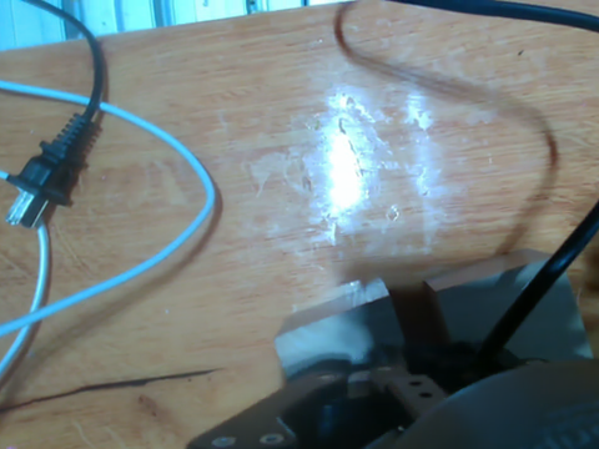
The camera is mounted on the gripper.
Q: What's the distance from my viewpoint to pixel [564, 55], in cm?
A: About 25.6 cm
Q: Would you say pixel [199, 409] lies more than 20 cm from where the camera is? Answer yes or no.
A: Yes
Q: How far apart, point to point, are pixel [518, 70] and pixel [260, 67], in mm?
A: About 122 mm
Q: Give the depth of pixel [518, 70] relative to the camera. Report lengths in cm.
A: About 25.9 cm
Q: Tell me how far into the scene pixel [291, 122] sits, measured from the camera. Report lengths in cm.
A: About 27.1 cm
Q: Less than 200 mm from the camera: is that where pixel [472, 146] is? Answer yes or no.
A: No
